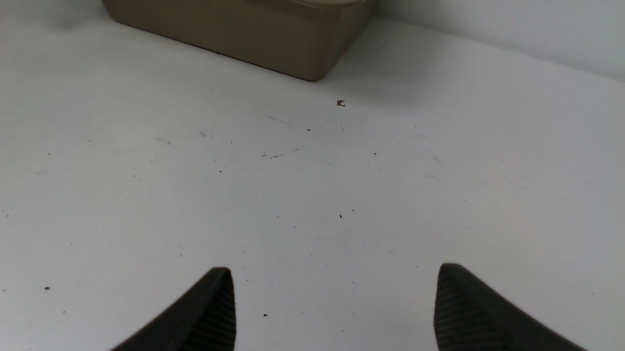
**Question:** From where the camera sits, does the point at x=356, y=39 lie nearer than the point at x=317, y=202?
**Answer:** no

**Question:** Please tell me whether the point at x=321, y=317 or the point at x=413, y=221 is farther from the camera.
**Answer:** The point at x=413, y=221 sits farther back.

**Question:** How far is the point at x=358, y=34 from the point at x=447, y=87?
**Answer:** My estimate is 0.127 m.

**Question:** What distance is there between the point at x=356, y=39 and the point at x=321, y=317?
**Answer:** ~0.349 m

